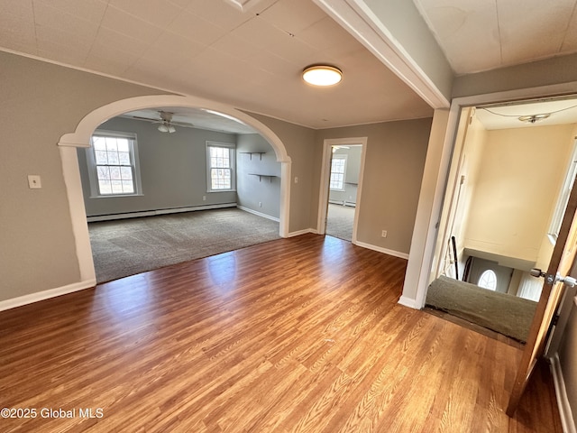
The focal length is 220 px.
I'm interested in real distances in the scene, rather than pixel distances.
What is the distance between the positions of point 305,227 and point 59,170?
13.4 ft

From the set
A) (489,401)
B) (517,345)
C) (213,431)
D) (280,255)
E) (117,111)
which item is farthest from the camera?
(280,255)

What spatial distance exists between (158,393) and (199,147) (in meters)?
6.39

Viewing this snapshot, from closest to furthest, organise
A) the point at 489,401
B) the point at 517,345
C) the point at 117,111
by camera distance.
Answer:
the point at 489,401, the point at 517,345, the point at 117,111

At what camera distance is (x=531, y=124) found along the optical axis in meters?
3.94

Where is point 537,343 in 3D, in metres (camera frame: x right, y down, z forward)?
(1.59, 0.81, 1.41)

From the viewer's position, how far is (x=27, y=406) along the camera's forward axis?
4.31ft

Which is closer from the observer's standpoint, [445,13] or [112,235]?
[445,13]

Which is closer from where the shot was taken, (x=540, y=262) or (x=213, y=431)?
(x=213, y=431)

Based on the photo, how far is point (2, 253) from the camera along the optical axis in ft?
6.78

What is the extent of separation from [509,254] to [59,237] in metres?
7.49

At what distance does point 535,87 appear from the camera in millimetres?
1650

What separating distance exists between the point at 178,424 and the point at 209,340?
0.64m

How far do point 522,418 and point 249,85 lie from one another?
3505 millimetres

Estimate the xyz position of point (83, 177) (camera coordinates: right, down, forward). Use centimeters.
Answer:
(-465, -89, 500)

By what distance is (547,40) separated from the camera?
141 cm

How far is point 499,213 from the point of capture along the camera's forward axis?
4652 millimetres

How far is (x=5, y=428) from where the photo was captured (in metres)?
1.19

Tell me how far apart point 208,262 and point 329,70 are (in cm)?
293

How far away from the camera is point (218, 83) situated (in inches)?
97.7

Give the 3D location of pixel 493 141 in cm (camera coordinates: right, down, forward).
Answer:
(423, -155, 455)

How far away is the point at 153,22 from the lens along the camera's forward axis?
4.73 feet

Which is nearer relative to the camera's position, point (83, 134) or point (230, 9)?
point (230, 9)
